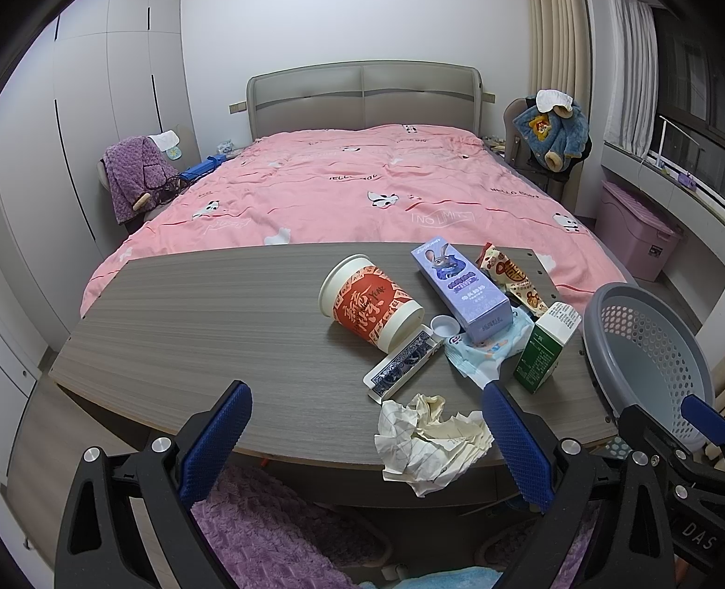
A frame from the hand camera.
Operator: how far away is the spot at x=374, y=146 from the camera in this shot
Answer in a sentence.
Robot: The camera is 1.388 metres from the spot at x=374, y=146.
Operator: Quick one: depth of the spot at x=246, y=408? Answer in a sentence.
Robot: The camera is 0.101 metres from the spot at x=246, y=408.
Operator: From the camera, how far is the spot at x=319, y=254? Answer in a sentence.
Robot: It's roughly 0.409 metres from the lens.
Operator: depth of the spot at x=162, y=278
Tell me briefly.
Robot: Looks like 0.401 metres.
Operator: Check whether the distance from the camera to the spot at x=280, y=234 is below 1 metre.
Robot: yes
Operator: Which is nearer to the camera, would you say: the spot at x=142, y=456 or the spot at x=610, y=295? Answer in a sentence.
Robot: The spot at x=142, y=456 is nearer the lens.
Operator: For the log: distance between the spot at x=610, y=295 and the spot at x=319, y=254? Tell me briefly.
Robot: 0.429 metres
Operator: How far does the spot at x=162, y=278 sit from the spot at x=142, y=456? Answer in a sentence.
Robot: That's roughly 0.450 metres.
